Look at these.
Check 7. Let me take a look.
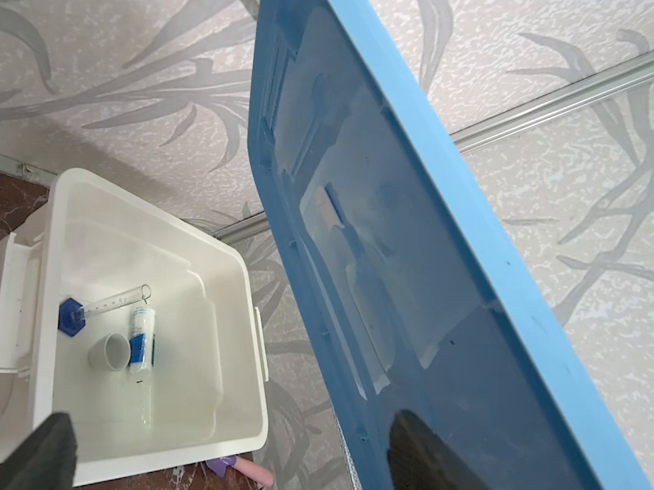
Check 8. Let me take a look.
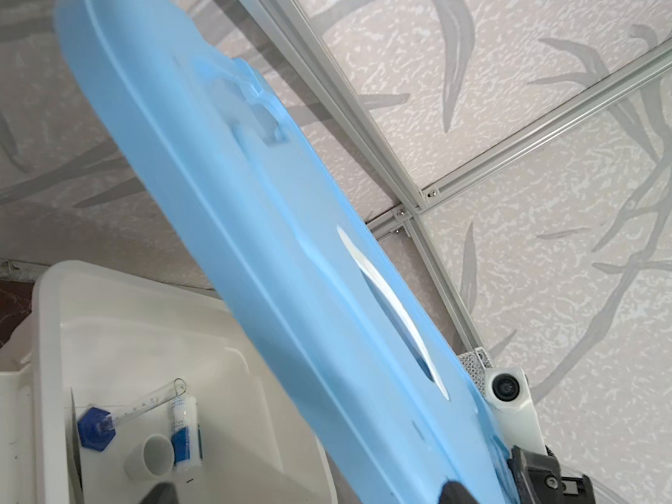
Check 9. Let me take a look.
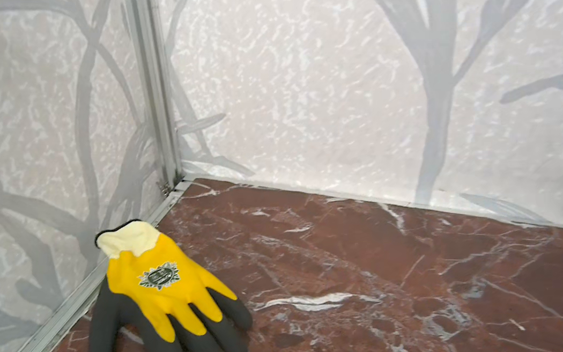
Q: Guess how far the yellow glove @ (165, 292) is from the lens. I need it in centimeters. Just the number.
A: 33.6
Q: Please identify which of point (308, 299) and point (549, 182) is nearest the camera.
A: point (308, 299)
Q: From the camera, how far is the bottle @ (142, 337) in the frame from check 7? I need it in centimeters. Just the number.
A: 54.6
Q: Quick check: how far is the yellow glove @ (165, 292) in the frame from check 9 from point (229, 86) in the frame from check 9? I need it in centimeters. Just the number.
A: 30.7
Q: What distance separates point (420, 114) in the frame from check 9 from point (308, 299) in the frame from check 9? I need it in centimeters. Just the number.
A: 26.9
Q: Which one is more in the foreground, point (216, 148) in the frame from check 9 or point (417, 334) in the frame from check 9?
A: point (417, 334) in the frame from check 9
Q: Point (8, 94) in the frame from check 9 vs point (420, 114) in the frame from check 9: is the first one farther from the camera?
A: nope
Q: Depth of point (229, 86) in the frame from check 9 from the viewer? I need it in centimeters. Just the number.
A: 53.7
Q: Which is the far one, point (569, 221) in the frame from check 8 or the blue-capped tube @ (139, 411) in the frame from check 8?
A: point (569, 221) in the frame from check 8
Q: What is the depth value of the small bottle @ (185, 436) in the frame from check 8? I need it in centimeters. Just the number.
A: 48.8
